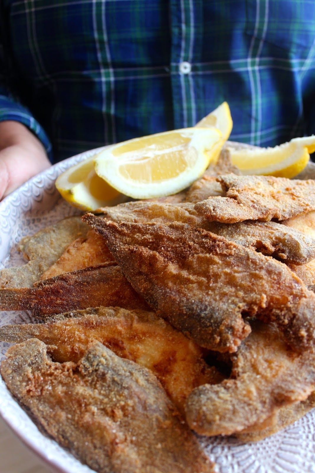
Q: What's the actual width across the lemon wedge located at (158, 161) in centimeters?
A: 3.8
Q: how long is the thing, the lemon wedge located at (158, 161)
Measure in centimeters.
A: 7.8
Q: How far back from the lens is the fried fish fillet located at (80, 255) in centimeters?
A: 27.0
